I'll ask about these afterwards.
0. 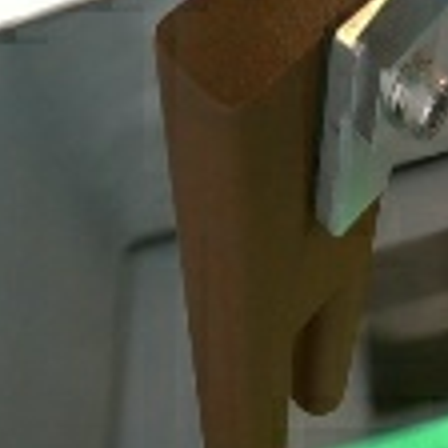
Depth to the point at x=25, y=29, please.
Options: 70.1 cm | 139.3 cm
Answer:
70.1 cm
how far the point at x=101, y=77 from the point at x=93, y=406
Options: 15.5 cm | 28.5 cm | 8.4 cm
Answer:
28.5 cm
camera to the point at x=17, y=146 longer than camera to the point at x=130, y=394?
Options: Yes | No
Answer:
Yes
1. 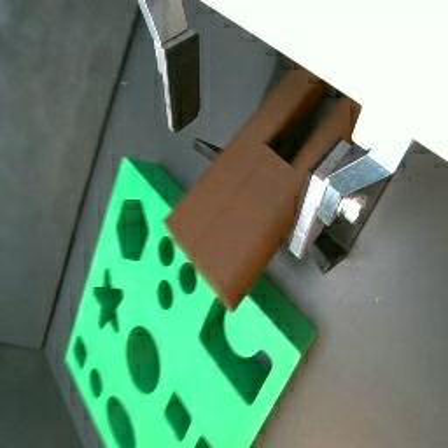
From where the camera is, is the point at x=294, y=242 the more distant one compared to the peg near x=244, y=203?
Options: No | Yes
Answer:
No
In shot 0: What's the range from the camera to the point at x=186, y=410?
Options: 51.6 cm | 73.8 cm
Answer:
51.6 cm
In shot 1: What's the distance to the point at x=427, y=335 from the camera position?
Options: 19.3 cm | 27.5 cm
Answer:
19.3 cm
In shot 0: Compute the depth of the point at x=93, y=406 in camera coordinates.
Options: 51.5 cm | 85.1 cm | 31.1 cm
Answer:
51.5 cm
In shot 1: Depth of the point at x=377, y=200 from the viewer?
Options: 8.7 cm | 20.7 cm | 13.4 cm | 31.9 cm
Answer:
20.7 cm
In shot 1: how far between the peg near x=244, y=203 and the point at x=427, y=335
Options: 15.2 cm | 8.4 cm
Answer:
15.2 cm
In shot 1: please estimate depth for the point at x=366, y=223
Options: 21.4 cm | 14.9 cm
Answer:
21.4 cm
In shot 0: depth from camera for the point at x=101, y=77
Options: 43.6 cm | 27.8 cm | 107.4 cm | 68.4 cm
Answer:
68.4 cm
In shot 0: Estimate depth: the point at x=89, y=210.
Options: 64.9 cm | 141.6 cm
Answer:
64.9 cm
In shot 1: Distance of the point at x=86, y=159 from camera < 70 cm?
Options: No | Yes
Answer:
Yes
